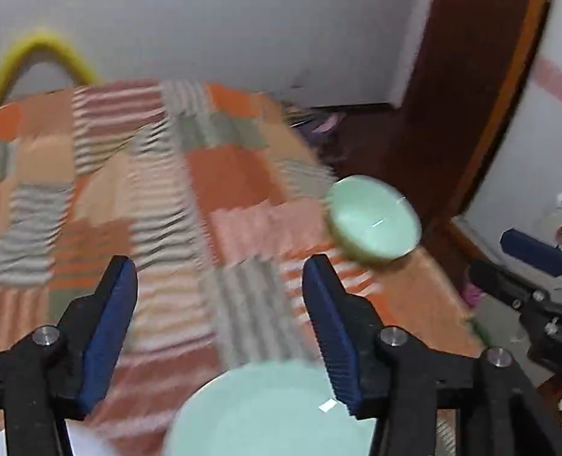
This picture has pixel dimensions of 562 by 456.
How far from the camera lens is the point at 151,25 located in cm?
130.0

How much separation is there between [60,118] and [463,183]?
145.3 centimetres

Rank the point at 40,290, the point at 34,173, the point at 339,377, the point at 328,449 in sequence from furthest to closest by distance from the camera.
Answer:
the point at 34,173 > the point at 40,290 > the point at 328,449 > the point at 339,377

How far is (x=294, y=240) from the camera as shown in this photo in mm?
511

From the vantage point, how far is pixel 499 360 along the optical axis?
7.8 centimetres

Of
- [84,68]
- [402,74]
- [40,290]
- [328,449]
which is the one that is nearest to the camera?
[328,449]

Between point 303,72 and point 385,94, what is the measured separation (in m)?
0.784

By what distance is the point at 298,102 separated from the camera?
203.1 cm

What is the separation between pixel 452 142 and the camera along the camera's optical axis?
207.9 centimetres

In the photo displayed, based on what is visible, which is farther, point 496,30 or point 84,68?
point 496,30

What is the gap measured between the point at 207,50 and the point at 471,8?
4.971 feet

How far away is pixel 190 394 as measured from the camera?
12.98 inches

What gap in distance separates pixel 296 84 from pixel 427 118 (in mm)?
904

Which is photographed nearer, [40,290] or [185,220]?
[40,290]

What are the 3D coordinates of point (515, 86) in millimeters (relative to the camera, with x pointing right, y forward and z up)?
(878, 1106, 461)

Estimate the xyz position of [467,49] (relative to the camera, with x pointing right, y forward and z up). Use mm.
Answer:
(1117, 1792, 957)

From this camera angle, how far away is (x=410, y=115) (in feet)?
7.588

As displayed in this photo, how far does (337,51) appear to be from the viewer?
1922mm

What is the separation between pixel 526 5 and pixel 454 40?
547 millimetres

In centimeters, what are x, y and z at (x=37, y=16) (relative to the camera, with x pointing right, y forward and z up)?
(-89.2, 101.1, 76.6)

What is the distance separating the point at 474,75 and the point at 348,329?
220.5cm

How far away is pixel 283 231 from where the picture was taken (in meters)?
0.518

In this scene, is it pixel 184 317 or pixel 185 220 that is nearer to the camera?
pixel 184 317
